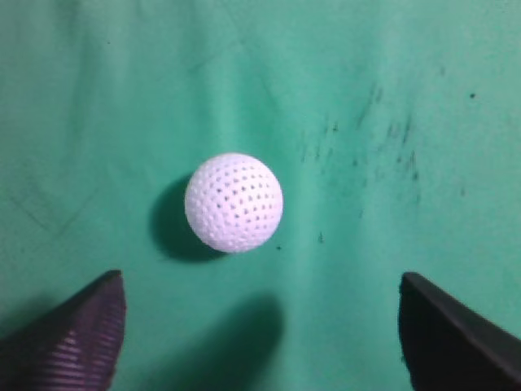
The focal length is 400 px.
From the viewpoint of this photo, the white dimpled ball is 15 cm away.
